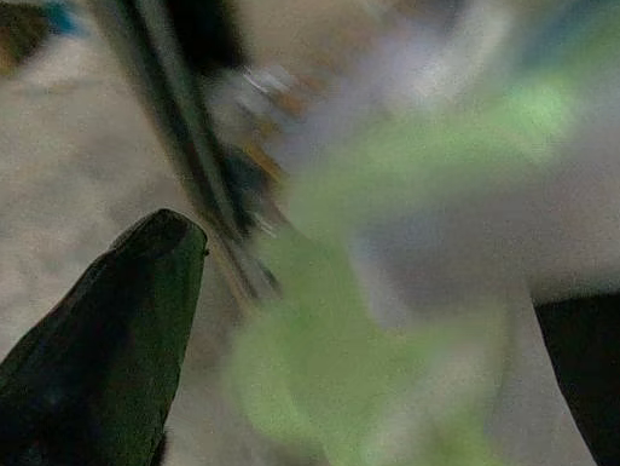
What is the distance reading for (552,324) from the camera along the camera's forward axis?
90 millimetres

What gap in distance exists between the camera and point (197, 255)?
0.327 ft

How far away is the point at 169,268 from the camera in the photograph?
82 millimetres

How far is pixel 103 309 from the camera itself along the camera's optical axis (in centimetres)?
6.6

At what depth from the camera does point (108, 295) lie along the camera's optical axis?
6.8 cm

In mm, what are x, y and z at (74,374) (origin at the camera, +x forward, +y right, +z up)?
(60, -28, -17)

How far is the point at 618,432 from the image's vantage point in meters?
0.074

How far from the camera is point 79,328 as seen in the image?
0.209 feet

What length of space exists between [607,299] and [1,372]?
8.4cm

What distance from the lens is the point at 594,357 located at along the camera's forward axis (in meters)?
0.079

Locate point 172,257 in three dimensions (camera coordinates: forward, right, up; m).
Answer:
(0.082, -0.023, -0.004)

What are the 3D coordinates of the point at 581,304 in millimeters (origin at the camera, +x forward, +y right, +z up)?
(81, 45, -12)

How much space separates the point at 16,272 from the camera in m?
0.948
